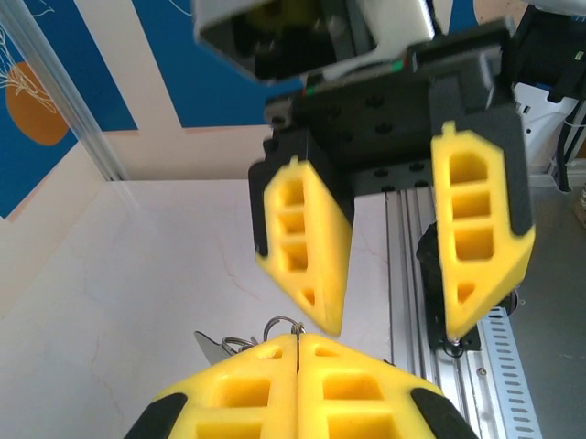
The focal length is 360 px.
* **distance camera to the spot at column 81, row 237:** 0.794 metres.
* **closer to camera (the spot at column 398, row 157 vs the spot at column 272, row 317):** The spot at column 398, row 157.
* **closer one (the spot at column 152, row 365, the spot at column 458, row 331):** The spot at column 458, row 331.
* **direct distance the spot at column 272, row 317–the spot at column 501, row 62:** 0.534 metres.
